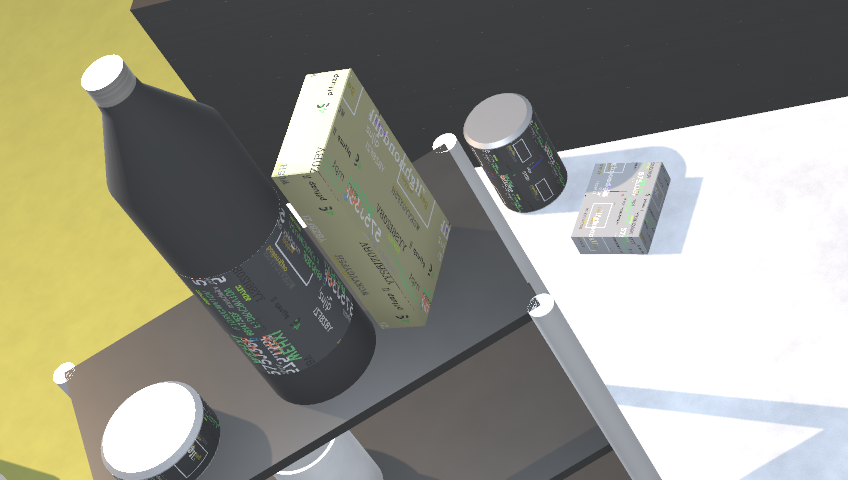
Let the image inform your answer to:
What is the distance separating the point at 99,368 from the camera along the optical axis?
1.416 meters

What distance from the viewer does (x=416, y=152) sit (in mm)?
2047

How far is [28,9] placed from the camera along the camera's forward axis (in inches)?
167.84

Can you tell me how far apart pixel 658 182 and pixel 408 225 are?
20.97 inches

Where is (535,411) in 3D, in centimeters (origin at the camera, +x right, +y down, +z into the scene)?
(9.0, 13.8, 143.8)

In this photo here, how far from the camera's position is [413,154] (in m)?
2.051

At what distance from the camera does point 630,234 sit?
1727 millimetres

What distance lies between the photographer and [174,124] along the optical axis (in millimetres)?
1130

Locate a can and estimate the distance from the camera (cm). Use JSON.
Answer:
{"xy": [515, 152], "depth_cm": 177.3}

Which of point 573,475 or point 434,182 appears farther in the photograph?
point 573,475

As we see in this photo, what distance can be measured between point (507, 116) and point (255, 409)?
56.4cm

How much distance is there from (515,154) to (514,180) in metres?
0.036

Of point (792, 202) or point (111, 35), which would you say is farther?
point (111, 35)

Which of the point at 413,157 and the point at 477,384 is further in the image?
the point at 413,157

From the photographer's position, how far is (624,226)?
1.736 m

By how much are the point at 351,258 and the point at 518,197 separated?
1.937 ft

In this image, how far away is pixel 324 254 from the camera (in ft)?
4.567

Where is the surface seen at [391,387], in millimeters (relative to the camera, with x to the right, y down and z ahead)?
(-23, 105, 1277)
